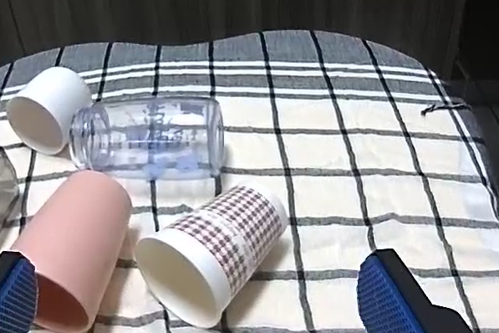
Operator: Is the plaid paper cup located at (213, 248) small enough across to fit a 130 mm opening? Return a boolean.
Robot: true
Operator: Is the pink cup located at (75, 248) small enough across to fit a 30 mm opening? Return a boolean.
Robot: false
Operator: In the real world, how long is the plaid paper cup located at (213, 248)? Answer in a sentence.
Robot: End to end, the plaid paper cup located at (213, 248) spans about 104 mm.
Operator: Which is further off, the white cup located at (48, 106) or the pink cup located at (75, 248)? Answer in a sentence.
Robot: Between the pink cup located at (75, 248) and the white cup located at (48, 106), the one that lies farther from the camera is the white cup.
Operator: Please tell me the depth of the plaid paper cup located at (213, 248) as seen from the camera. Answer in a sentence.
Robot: The range from the camera to the plaid paper cup located at (213, 248) is 313 mm.
